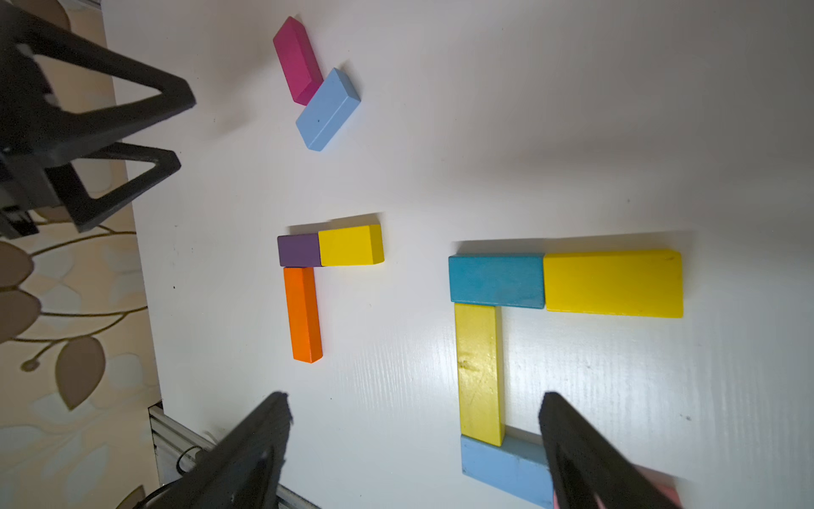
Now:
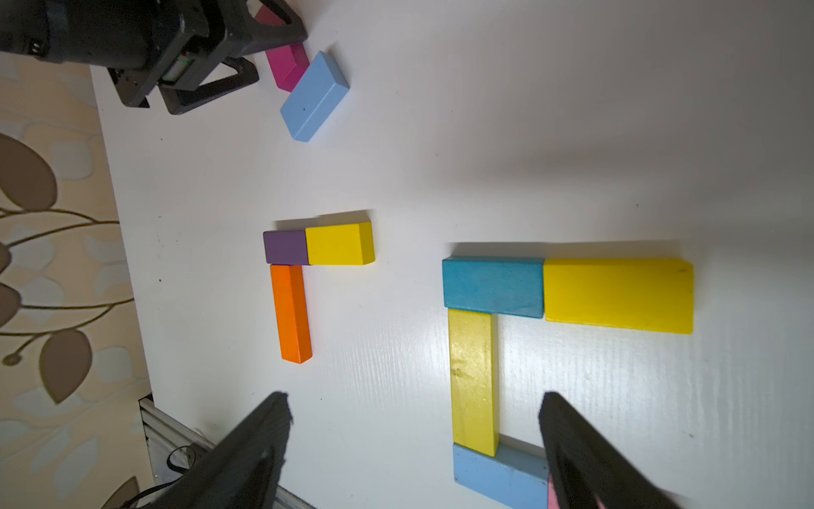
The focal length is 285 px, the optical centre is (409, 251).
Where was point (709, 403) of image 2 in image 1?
[704, 386]
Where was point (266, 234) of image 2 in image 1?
[280, 238]
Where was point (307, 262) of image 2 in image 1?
[319, 264]
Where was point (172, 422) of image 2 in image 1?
[182, 429]
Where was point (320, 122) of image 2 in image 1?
[332, 132]
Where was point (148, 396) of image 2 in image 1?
[157, 403]
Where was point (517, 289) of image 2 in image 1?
[519, 282]
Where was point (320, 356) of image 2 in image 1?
[331, 355]
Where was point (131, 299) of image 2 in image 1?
[145, 307]
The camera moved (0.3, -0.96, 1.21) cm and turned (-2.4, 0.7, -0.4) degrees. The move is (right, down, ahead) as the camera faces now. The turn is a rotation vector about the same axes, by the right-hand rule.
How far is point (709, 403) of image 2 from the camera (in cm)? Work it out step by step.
In image 1: (704, 386)
Lens distortion: small, but non-square pixels can throw off triangulation
Estimated depth ≈ 13.6 cm
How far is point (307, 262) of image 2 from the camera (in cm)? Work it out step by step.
In image 1: (319, 264)
Lens distortion: small
Without the rotation = (319, 264) rotated by (2.4, -0.7, 0.4) degrees = (315, 251)
Disparity in y = 251 - 262 = -11 px
Pixels from centre = 251 - 251 = 0 px
Depth = (focal length · move down - pixels from centre · move ahead) / disparity = (285 · (-0.96) - 0 · 1.21) / (-11) = (-273.6 - 0) / (-11) = -273.6 / (-11) = 24.9 cm
